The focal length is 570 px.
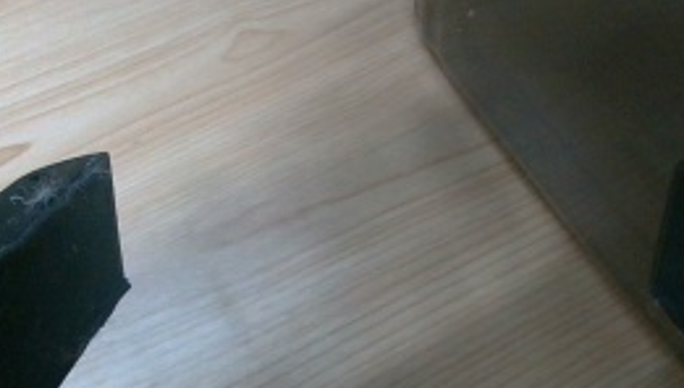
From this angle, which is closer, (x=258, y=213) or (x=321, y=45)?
(x=258, y=213)

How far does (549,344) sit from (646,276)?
28 millimetres

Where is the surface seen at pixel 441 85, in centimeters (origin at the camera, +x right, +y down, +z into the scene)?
(3.1, -3.4, 17.4)

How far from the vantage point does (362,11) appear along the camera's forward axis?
18.9 centimetres

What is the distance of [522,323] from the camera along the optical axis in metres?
0.140

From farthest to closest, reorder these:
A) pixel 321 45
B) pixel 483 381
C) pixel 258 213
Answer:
pixel 321 45
pixel 258 213
pixel 483 381

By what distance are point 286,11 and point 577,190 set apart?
11.1cm

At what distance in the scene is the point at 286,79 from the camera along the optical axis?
0.576 ft

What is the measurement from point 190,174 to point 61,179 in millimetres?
83

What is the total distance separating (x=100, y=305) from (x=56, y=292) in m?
0.011

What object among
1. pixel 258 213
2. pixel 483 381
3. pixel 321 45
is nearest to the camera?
pixel 483 381

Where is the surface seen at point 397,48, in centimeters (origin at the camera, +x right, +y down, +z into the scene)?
(1.8, -4.7, 18.1)

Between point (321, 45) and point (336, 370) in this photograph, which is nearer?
point (336, 370)

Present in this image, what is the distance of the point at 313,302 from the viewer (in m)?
0.143

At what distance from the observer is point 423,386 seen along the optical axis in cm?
13.4

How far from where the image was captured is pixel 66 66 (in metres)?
0.179

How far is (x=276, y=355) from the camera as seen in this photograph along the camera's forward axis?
0.137 m

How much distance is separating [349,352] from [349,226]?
3.3cm

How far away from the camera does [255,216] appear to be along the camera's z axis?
0.505ft

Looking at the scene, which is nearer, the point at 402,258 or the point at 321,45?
the point at 402,258

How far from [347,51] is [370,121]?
2.8 cm

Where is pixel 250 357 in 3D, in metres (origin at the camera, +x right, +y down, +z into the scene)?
(-0.022, 0.039, 0.137)

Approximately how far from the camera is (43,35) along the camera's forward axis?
0.185 m
